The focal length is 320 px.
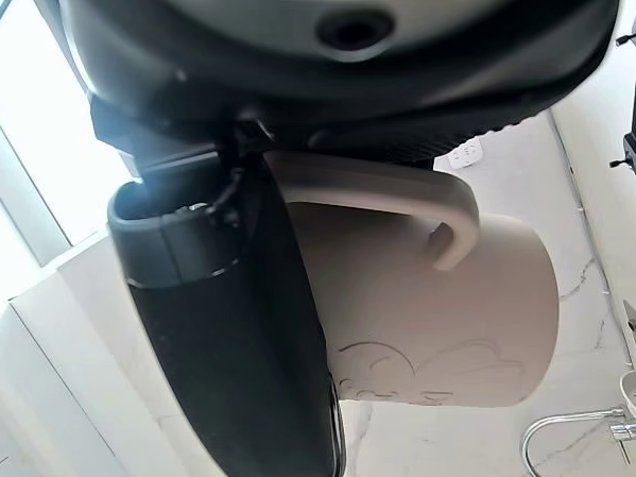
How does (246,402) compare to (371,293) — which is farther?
(371,293)

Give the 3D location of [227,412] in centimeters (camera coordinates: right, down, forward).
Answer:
(-1.9, 3.6, 6.5)

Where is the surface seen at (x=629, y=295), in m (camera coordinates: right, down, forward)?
(0.558, 0.103, 0.571)

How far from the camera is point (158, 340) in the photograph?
0.06 meters

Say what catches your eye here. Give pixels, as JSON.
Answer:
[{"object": "mug", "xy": [457, 299]}]

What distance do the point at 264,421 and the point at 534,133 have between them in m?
0.77

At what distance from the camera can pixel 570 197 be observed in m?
0.66

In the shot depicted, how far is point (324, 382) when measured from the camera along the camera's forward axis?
0.246 feet

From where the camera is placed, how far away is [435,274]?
9.3 centimetres

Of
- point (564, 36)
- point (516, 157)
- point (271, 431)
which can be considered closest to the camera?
point (564, 36)

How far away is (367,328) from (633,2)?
0.41 meters

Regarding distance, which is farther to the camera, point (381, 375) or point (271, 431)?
point (381, 375)

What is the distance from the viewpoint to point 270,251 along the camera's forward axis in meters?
0.06

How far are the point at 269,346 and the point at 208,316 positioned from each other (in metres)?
0.01

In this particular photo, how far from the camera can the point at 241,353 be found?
0.202ft

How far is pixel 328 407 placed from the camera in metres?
0.08

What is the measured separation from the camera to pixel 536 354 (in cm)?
9.8

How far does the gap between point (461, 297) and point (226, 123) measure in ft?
0.26
